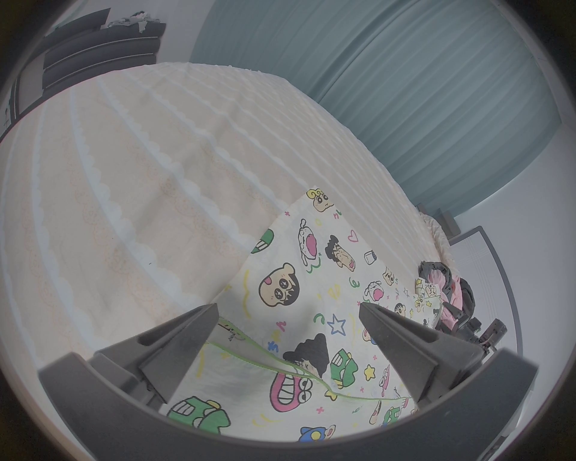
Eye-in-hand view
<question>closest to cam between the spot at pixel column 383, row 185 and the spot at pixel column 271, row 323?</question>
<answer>The spot at pixel column 271, row 323.</answer>
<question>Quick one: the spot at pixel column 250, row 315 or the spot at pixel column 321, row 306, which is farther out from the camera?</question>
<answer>The spot at pixel column 321, row 306.</answer>
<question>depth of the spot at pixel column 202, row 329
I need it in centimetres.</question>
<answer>7.2 centimeters.</answer>
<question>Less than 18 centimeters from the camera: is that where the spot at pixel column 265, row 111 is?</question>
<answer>No.</answer>
